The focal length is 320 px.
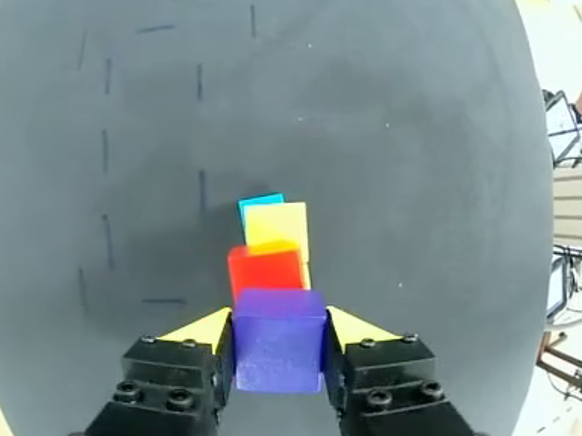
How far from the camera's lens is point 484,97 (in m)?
0.267

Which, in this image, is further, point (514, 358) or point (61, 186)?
point (514, 358)

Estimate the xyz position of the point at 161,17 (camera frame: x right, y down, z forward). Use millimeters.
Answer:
(-115, -177, 226)

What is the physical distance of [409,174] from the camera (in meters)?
0.259

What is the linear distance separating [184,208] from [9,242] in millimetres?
189

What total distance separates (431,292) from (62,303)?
33.4cm

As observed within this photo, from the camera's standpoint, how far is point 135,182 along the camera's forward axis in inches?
9.14

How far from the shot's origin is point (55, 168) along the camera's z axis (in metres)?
0.221

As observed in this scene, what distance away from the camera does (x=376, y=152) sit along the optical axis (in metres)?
0.254

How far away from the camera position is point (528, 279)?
0.284 meters

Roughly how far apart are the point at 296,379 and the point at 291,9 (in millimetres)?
278

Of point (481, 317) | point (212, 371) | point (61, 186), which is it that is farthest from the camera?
point (481, 317)

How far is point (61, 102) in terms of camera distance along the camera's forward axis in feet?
0.716

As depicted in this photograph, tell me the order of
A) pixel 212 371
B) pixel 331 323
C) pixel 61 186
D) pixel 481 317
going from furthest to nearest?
pixel 481 317
pixel 61 186
pixel 331 323
pixel 212 371

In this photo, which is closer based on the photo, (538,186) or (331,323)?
(331,323)

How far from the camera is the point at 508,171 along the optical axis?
27.3 centimetres

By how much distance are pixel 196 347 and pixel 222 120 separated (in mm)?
196

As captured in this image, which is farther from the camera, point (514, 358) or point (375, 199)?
point (514, 358)

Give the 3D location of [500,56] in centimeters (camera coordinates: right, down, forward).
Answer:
(24.1, -17.5, 26.9)

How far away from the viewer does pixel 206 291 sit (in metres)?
0.243

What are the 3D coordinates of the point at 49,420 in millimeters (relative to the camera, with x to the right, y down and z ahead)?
(-265, 238, 226)

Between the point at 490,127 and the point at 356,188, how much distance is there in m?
0.163

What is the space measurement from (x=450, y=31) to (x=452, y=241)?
21.5 centimetres
